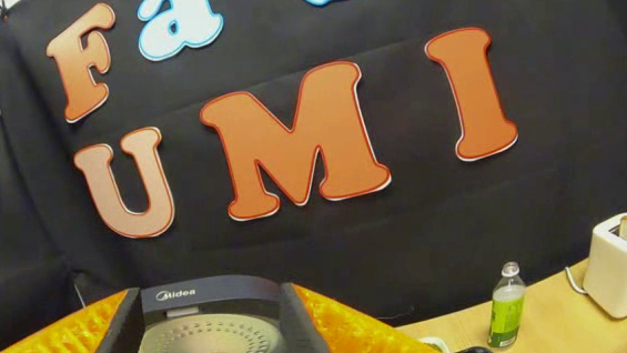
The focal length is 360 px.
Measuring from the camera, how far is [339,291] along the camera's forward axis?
795 mm

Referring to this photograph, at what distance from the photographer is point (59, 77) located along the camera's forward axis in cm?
81.6

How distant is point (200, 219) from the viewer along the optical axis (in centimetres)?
80.3

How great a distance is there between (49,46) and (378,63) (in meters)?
0.97

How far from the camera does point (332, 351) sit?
104mm

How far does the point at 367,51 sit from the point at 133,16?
2.025 ft

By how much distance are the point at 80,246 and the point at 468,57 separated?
1.21 meters

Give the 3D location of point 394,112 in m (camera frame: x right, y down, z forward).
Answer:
(0.174, -0.143, 0.720)

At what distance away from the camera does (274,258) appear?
2.632 ft

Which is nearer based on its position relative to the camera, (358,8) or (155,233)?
(358,8)

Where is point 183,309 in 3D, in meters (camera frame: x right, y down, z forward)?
(-0.107, 0.139, 0.284)

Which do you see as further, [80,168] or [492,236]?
[80,168]

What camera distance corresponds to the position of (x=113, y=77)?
786 mm

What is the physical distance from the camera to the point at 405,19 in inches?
27.19

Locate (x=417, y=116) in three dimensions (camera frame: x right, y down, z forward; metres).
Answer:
(0.225, -0.134, 0.716)

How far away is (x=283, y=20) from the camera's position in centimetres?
71.6

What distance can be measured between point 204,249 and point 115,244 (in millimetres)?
337

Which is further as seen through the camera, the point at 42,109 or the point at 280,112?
the point at 42,109

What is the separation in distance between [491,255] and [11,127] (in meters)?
1.44

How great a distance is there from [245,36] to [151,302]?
0.67 metres

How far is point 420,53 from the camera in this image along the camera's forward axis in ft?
2.29
